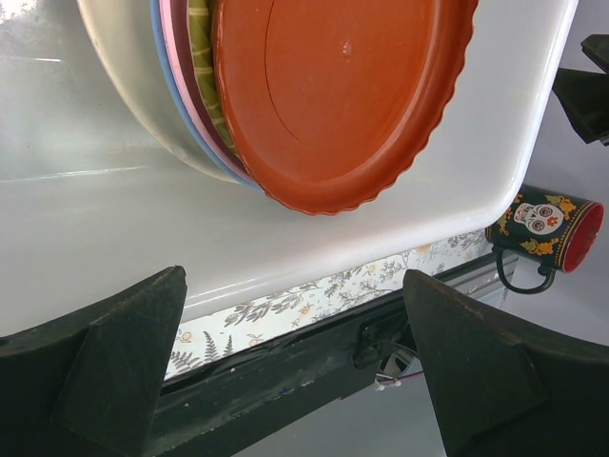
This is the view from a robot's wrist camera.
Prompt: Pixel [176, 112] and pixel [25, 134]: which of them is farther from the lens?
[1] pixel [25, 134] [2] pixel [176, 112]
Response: 1

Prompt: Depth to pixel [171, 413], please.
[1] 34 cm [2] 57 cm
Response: 1

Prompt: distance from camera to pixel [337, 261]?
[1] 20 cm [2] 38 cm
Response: 1

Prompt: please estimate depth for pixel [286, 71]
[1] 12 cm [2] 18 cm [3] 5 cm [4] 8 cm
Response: 2

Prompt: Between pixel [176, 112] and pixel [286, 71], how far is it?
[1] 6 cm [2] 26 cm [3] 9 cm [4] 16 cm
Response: 1

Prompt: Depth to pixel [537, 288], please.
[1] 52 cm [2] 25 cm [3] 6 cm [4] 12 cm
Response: 1

